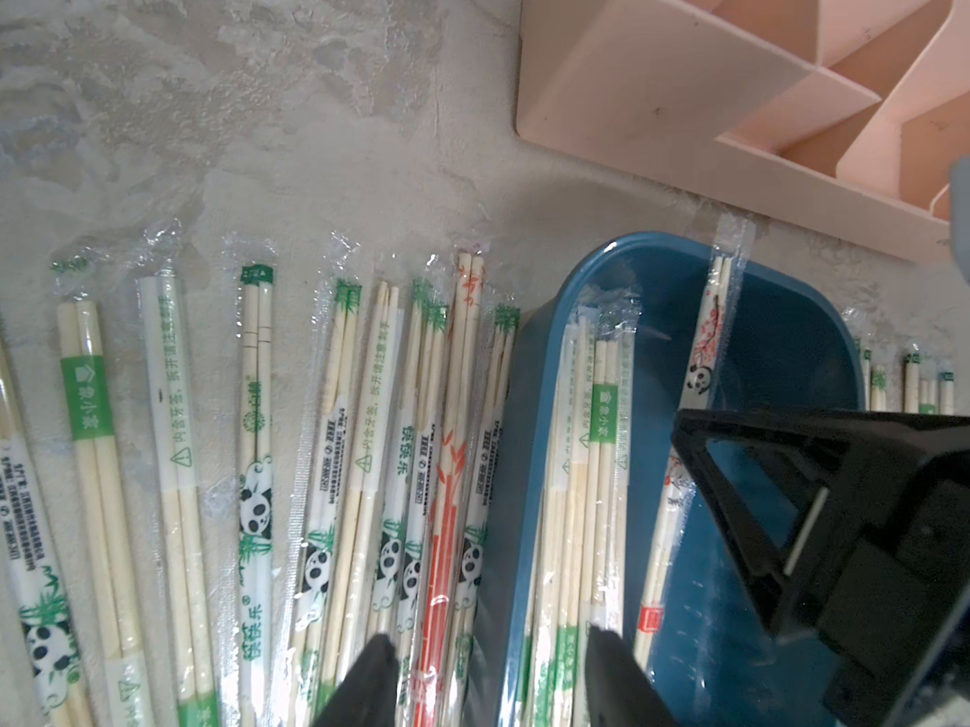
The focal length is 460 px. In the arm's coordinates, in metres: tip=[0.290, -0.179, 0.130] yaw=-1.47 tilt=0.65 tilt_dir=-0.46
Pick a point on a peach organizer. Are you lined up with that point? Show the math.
Peach organizer: at (804, 106)
Spot straight below the gripper: (405, 542)
Error right in the picture ≈ 0.179 m
Error up in the picture ≈ 0.188 m
Picture right, in the arm's axes = (cos(yaw), sin(yaw)) = (cos(-1.47), sin(-1.47)) = (0.101, -0.995)
Picture up, in the arm's axes = (-sin(yaw), cos(yaw)) = (0.995, 0.101)
Move = error right * picture right + error up * picture up = 0.179 * (0.101, -0.995) + 0.188 * (0.995, 0.101) = (0.205, -0.159) m
New position = tip + move = (0.290, -0.179) + (0.205, -0.159) = (0.495, -0.338) m
Length of the move = sqrt(0.205^2 + (-0.159)^2) = 0.259 m
Lined up (within 0.02 m)? 0.259 >= 0.02, so no
